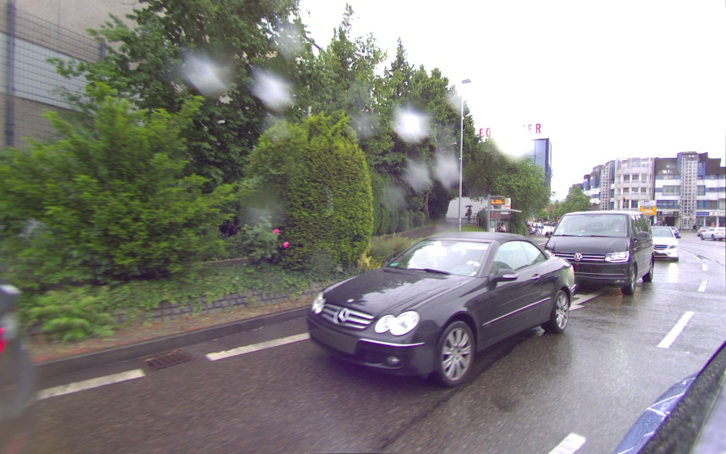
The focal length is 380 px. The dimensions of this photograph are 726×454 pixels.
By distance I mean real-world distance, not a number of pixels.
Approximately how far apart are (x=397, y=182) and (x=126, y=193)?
23.9 metres

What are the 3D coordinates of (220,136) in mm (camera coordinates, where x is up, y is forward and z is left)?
(2665, 12091, 4441)

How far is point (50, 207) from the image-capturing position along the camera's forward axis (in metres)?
5.13

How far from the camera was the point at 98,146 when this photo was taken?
5335mm

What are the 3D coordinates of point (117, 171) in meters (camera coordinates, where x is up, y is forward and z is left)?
(0.73, 5.58, 3.59)

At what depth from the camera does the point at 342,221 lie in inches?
312

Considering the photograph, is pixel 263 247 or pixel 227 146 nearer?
pixel 263 247

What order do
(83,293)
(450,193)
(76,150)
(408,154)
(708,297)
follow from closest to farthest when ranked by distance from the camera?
1. (83,293)
2. (76,150)
3. (708,297)
4. (408,154)
5. (450,193)

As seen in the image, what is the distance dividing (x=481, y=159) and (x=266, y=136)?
3563 centimetres

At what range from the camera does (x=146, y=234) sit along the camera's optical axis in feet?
18.7

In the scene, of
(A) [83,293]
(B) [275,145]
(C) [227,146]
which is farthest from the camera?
(C) [227,146]

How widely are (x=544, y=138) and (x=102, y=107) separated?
50.2 meters

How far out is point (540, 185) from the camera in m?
34.0

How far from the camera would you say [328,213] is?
7.64 m

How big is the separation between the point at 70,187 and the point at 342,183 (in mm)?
4650

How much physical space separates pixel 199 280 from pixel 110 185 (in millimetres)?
1926

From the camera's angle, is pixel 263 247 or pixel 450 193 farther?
pixel 450 193

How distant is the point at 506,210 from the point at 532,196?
4.03 m

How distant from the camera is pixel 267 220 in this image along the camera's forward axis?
7456 millimetres

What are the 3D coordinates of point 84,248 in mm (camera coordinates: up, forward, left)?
(-348, 5212, 3807)

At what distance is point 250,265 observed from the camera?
767 centimetres

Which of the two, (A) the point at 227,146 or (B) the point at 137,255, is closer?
(B) the point at 137,255

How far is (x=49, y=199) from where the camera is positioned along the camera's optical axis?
5031 millimetres
